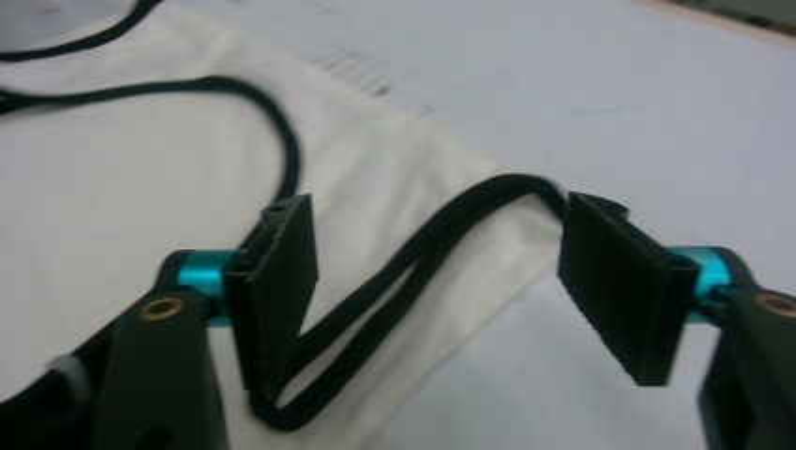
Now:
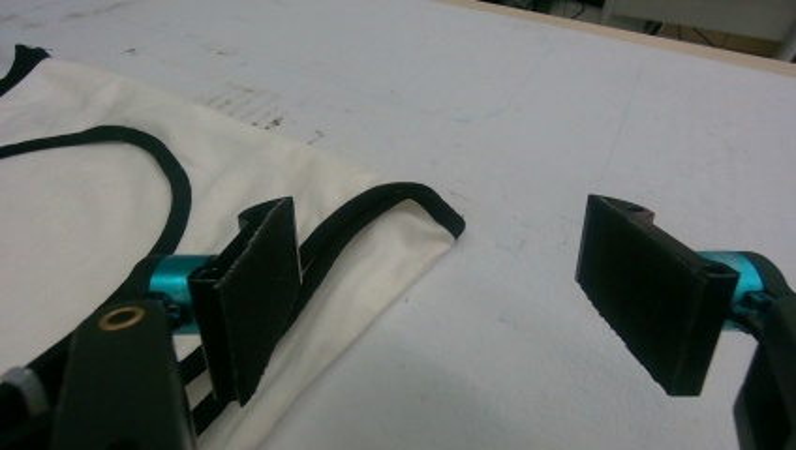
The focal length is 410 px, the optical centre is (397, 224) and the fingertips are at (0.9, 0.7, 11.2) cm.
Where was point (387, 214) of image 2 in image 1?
[508, 207]
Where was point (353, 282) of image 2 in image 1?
[473, 273]
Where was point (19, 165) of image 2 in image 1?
[138, 107]
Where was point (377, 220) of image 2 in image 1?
[499, 211]
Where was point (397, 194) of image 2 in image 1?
[521, 186]
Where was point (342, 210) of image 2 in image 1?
[465, 196]
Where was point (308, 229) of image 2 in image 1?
[428, 212]
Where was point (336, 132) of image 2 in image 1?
[446, 109]
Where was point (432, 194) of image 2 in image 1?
[555, 191]
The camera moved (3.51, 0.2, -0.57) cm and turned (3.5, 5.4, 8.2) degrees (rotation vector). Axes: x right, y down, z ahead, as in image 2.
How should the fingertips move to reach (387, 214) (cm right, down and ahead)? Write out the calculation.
Same point in image 1: (508, 207)
Lens distortion: small
Without the rotation = (508, 207) rotated by (-3.5, -5.4, -8.2) degrees = (466, 219)
Shift in x = 466 - 387 = 79 px
Pixels from centre = 466 - 397 = 69 px
Depth = (focal length * move right - pixels from centre * move ahead) / shift = (410 * 3.51 - 69 * (-0.57)) / 79 = (1439.1 - (-39.33)) / 79 = 1478.43 / 79 = 18.7 cm
Right of the camera = (x - centre x) * depth / focal length = (387 - 397) * 18.7 / 410 = -0.5 cm
Down from the camera = (y - centre y) * depth / focal length = (214 - 224) * 18.7 / 410 = -0.5 cm
Offset = (right, down, depth) - fingertips = (-0.5, -0.5, 18.7) - (0.9, 0.7, 11.2) = (-1.4, -1.2, 7.5) cm
If I closed now, would that point be between the fingertips? no
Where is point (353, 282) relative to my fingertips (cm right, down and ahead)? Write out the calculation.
Same point in image 1: (473, 273)
Lens distortion: small
Without the rotation = (473, 273) rotated by (-3.5, -5.4, -8.2) degrees = (442, 289)
Shift in x = 442 - 353 = 89 px
Pixels from centre = 442 - 397 = 45 px
Depth = (focal length * move right - pixels from centre * move ahead) / shift = (410 * 3.51 - 45 * (-0.57)) / 89 = (1439.1 - (-25.65)) / 89 = 1464.75 / 89 = 16.5 cm
Right of the camera = (x - centre x) * depth / focal length = (353 - 397) * 16.5 / 410 = -1.8 cm
Down from the camera = (y - centre y) * depth / focal length = (282 - 224) * 16.5 / 410 = 2.3 cm
Offset = (right, down, depth) - fingertips = (-1.8, 2.3, 16.5) - (0.9, 0.7, 11.2) = (-2.7, 1.6, 5.3) cm
If I closed now, would that point be between the fingertips? no
